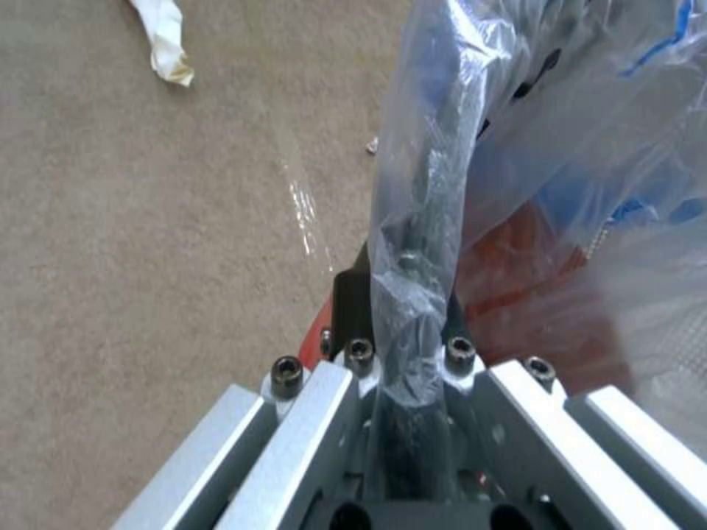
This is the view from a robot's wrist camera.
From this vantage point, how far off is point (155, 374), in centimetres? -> 45 centimetres
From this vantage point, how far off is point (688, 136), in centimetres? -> 15 centimetres
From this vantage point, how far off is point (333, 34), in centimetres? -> 88 centimetres
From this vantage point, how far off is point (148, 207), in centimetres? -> 53 centimetres
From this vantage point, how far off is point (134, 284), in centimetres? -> 48 centimetres
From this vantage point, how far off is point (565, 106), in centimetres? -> 14 centimetres
